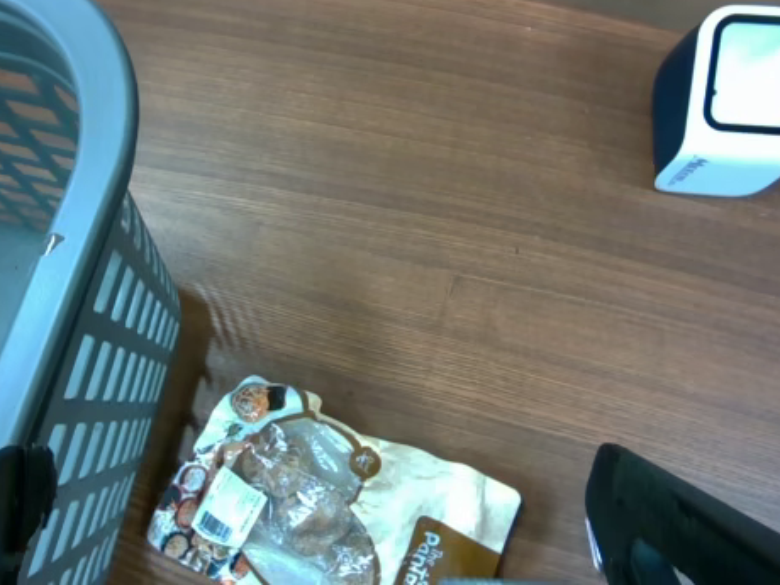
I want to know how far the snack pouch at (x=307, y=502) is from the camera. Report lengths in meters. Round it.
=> 0.38 m
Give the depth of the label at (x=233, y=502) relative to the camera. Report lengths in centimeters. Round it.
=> 38 cm
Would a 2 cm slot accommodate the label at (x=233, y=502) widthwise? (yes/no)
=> no
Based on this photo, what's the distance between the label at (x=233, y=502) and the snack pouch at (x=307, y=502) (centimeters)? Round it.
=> 5 cm
